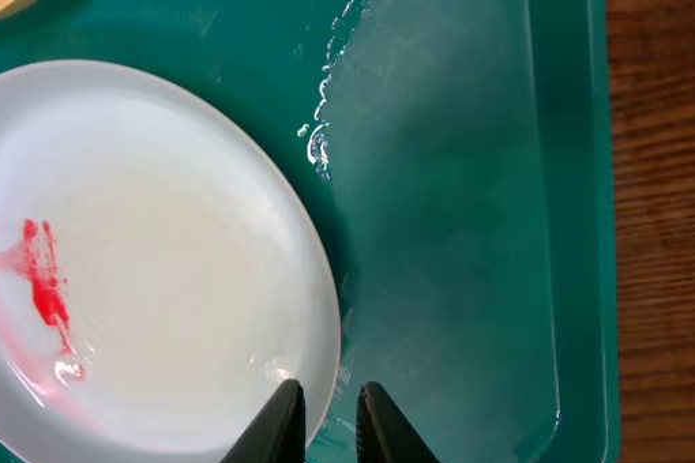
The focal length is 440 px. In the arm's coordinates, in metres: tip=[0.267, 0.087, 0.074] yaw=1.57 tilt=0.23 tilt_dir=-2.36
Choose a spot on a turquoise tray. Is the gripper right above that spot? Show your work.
Turquoise tray: at (419, 104)
Going straight down, the gripper lands at: (362, 281)
Gap right in the picture ≈ 0.017 m
Gap up in the picture ≈ 0.064 m
Picture right, in the arm's axes = (cos(yaw), sin(yaw)) = (cos(1.57), sin(1.57)) = (0.001, 1.000)
Picture up, in the arm's axes = (-sin(yaw), cos(yaw)) = (-1.000, 0.001)
Move = gap right × picture right + gap up × picture up = 0.017 × (0.001, 1.000) + 0.064 × (-1.000, 0.001) = (-0.064, 0.017) m
Target = tip + move = (0.267, 0.087) + (-0.064, 0.017) = (0.203, 0.104) m
Distance to move = √((-0.064)² + 0.017²) = 0.066 m
Lined up (within 0.02 m)? 0.066 ≥ 0.02, so no
